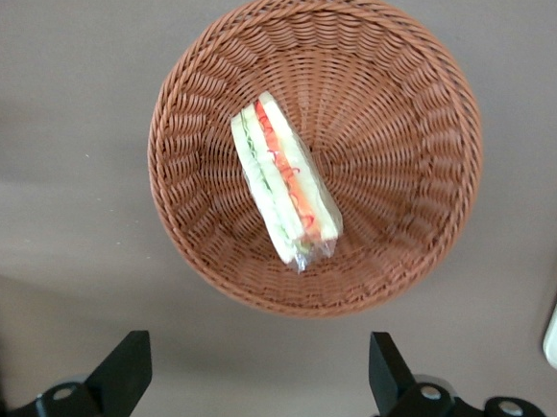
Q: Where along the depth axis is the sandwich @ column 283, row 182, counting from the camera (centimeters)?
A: About 29.0 centimeters.
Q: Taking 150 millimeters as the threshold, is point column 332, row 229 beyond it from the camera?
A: Yes.
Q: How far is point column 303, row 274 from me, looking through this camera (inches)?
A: About 15.7 inches.
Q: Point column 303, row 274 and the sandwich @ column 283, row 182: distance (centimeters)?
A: About 14.5 centimeters.
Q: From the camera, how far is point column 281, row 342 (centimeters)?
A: About 45.0 centimeters.
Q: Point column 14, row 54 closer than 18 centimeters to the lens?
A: No.
